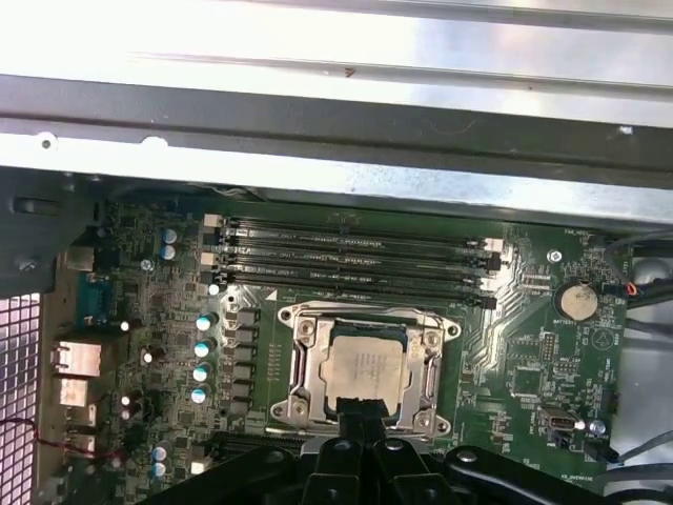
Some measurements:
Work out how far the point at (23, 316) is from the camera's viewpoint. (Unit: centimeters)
19

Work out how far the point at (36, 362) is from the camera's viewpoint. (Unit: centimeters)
21

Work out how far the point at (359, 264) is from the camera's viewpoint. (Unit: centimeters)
23

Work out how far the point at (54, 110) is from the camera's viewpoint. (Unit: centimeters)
9

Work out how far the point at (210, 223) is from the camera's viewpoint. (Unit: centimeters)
22

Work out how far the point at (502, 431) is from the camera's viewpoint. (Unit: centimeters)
24

